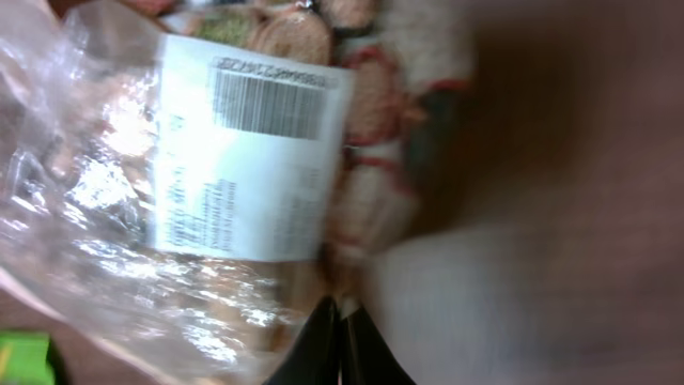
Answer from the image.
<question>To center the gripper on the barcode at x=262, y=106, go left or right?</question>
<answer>left</answer>
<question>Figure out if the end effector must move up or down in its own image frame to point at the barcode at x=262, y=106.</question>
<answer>up</answer>
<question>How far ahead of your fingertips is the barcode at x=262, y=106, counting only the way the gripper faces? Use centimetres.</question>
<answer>1.2</answer>
